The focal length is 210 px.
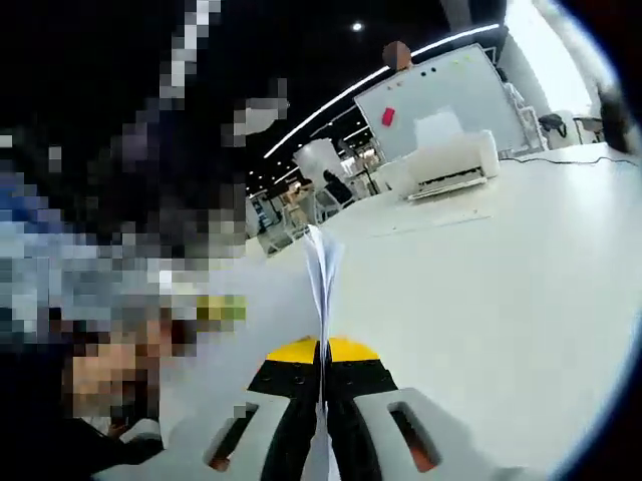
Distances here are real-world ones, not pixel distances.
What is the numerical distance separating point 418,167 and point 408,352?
24.77 inches

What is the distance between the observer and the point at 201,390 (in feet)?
0.685

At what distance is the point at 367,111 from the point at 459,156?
798mm

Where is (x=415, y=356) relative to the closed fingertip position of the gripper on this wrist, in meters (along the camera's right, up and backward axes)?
(0.070, -0.042, -0.023)

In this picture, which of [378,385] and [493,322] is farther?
[493,322]

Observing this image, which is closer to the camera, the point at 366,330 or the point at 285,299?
the point at 366,330

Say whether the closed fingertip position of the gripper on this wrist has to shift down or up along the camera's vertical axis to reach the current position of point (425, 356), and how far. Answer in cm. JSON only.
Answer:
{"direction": "down", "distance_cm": 4.0}

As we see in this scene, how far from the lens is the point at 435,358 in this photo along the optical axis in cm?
13.7

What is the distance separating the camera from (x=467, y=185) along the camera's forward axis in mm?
475

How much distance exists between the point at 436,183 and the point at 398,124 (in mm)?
632

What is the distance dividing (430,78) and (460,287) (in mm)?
1167

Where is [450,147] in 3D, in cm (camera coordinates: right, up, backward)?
(39.3, 29.3, -50.6)

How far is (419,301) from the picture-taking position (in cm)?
21.8

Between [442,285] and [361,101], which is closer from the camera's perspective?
[442,285]

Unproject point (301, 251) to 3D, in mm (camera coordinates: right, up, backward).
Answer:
(-69, -24, -712)

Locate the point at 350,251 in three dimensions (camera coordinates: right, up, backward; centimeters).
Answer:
(6.7, -1.7, -49.0)

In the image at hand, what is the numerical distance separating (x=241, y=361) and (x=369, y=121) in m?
1.324

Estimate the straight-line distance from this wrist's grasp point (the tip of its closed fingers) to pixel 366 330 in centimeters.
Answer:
10.5

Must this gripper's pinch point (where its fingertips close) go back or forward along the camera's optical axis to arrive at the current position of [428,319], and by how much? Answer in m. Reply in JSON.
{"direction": "forward", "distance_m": 0.057}

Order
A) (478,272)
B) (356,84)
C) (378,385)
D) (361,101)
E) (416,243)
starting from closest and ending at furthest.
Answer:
(378,385) → (478,272) → (416,243) → (361,101) → (356,84)

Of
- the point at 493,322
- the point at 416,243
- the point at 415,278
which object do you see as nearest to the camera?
the point at 493,322

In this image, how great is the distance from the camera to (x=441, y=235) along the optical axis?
0.333 m

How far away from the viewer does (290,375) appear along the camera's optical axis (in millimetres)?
70

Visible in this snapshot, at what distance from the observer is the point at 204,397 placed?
0.632ft

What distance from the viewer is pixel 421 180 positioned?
65.5 cm

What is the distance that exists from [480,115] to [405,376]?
1.219m

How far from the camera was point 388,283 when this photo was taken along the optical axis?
11.34 inches
